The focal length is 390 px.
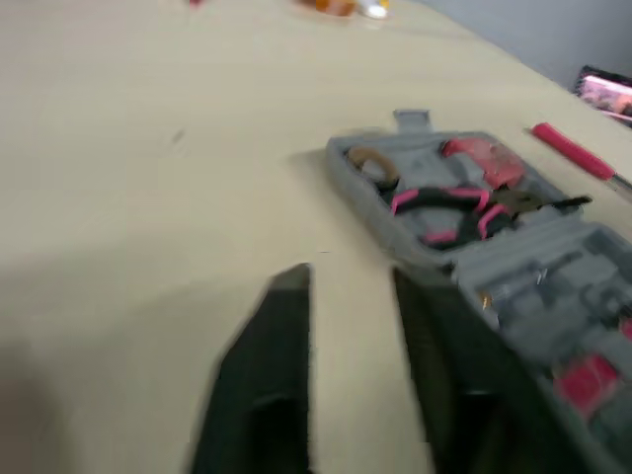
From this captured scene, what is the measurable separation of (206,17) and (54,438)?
40.4cm

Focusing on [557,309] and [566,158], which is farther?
[566,158]

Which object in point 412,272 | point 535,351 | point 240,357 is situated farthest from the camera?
point 535,351

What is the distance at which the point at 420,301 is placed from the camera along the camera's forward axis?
0.251 feet

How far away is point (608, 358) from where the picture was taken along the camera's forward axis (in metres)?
0.191

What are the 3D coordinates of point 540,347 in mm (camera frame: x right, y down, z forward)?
(109, 53, 189)

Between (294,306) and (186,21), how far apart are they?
0.391m

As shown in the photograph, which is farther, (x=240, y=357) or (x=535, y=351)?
(x=535, y=351)

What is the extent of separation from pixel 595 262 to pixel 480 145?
0.127 meters

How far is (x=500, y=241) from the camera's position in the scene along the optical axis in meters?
0.227

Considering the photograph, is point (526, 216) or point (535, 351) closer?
point (535, 351)

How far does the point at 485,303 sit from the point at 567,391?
0.050 metres

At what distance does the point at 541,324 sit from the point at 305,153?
16.8 centimetres

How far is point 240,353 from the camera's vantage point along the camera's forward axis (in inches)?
2.55

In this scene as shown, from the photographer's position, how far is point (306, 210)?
0.214 metres

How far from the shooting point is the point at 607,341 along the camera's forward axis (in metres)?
0.201

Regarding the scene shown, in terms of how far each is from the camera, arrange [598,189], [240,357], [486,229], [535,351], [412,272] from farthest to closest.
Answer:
[598,189], [486,229], [535,351], [412,272], [240,357]

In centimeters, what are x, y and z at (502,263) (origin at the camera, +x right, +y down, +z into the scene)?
(10.3, 1.4, 21.8)

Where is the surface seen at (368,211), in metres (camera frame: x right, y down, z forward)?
(0.029, -0.016, 0.225)

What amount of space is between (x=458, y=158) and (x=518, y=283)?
12.1 cm

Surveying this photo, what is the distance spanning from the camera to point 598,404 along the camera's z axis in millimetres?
170

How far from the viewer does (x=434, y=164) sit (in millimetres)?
295

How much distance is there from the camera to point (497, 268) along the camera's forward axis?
8.42 inches
